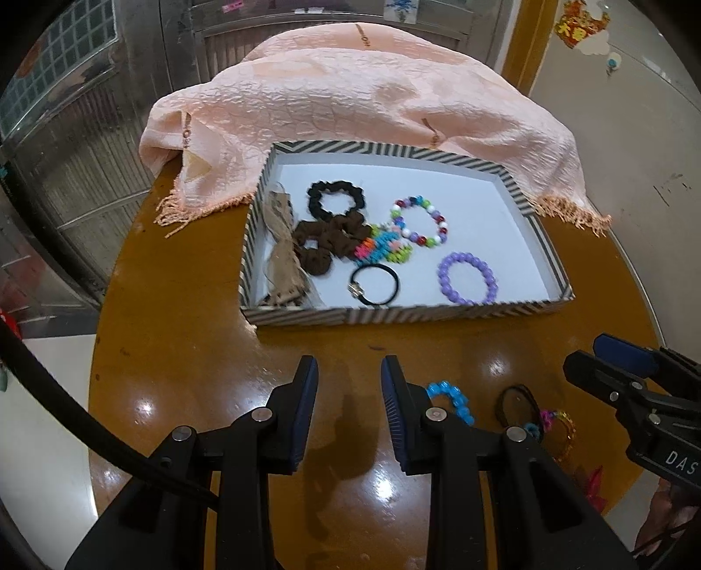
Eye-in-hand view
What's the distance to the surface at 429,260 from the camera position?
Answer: 26.2 centimetres
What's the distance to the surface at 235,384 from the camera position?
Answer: 19.2 centimetres
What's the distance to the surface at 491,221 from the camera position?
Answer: 30.4 centimetres
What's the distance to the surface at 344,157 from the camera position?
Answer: 31.5 centimetres
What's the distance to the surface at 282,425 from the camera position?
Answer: 7.6 centimetres
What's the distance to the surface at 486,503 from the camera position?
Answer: 15.1 centimetres
